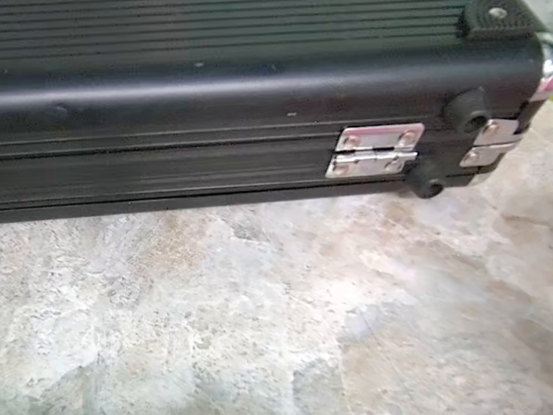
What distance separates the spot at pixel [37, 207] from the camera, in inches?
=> 7.0 in
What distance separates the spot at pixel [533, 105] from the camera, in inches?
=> 8.2 in
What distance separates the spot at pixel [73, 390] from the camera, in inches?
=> 6.1 in
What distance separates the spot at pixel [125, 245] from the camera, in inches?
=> 7.6 in
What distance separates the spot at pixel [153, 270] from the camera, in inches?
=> 7.4 in
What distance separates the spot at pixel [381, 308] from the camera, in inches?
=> 7.9 in
